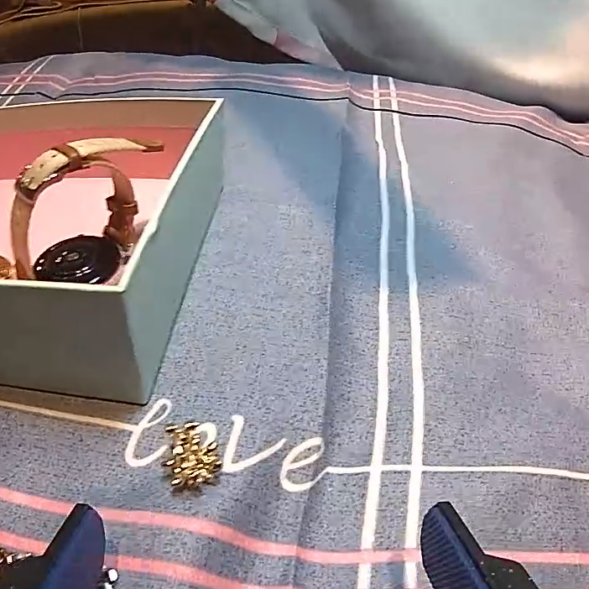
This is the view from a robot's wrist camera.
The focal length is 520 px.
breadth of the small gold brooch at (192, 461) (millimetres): 17
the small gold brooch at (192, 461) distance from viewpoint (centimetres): 15.4
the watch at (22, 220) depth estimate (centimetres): 17.0
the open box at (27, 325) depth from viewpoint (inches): 5.7
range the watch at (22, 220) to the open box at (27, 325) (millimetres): 53
